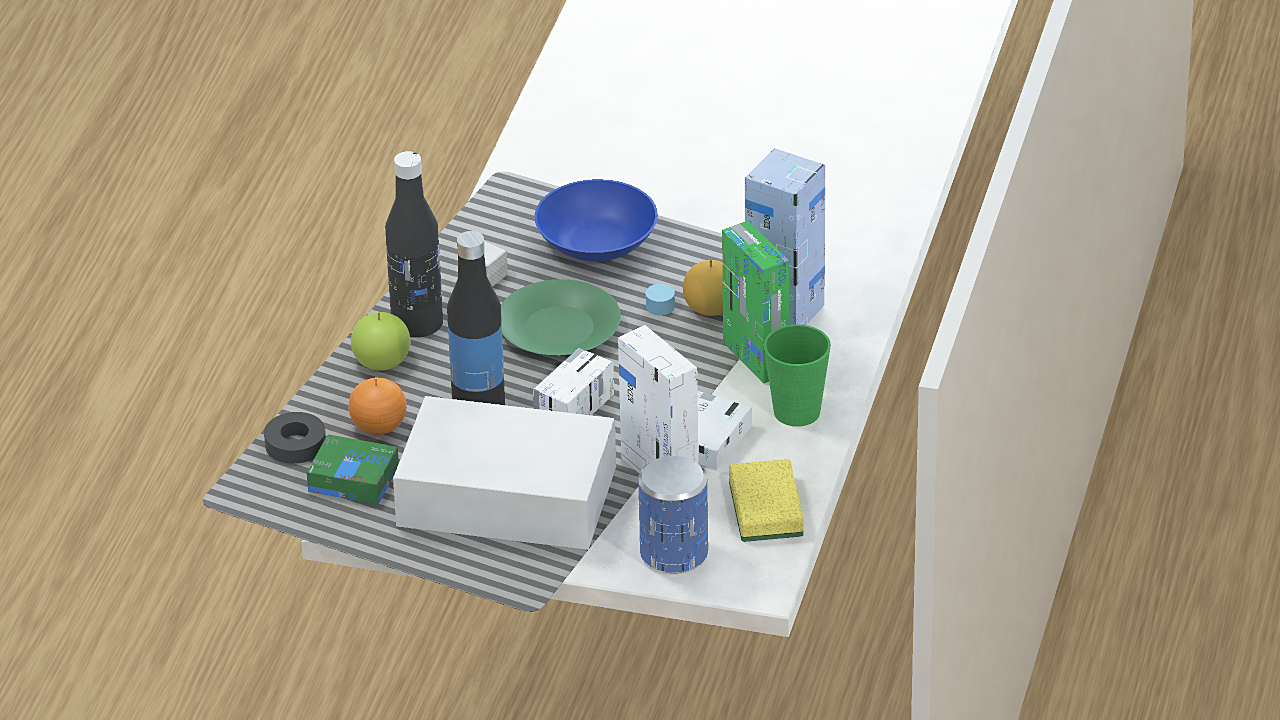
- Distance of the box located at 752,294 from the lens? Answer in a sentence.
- The depth of the box located at 752,294 is 5.42 metres.
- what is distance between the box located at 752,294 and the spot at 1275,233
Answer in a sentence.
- The actual distance between the box located at 752,294 and the spot at 1275,233 is close to 1.47 metres.
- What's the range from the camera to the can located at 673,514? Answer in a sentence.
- The camera sees the can located at 673,514 at a depth of 5.16 metres.
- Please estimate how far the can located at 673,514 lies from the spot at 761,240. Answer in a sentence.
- The segment joining the can located at 673,514 and the spot at 761,240 has a length of 0.40 metres.
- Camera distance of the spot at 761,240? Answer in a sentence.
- The scene depth at the spot at 761,240 is 5.42 metres.
